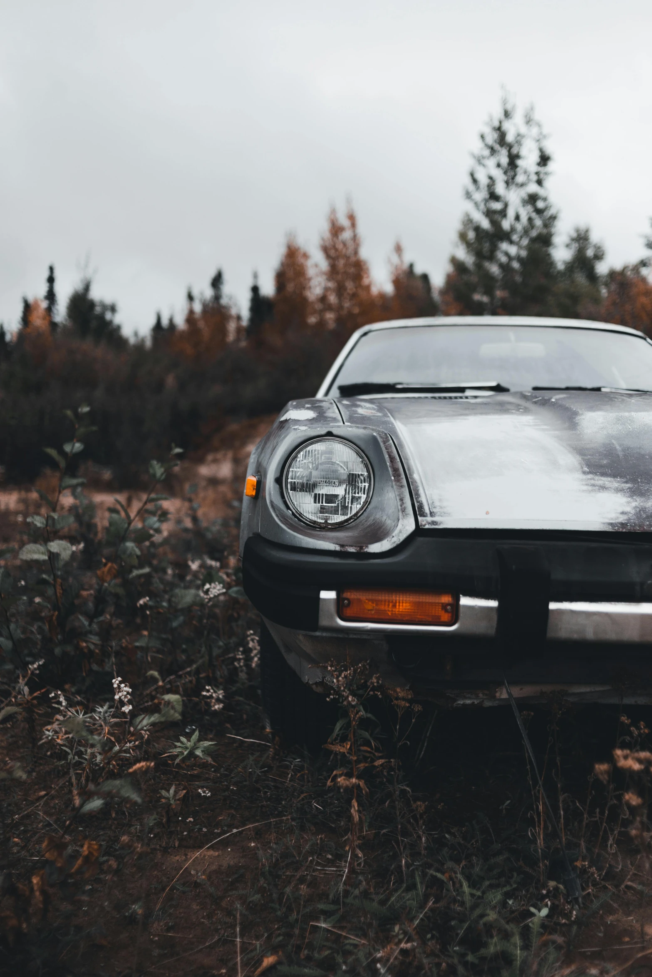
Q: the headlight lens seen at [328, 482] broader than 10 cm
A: Yes
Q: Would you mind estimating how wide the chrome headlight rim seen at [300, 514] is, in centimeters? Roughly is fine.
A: Roughly 19 cm
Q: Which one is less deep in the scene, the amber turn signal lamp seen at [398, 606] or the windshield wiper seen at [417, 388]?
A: The amber turn signal lamp
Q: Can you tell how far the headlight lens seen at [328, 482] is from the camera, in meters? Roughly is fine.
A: Roughly 1.60 m
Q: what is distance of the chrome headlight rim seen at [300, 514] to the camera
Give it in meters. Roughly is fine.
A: Roughly 1.58 m
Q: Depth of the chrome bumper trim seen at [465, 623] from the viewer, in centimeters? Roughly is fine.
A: Roughly 146 cm
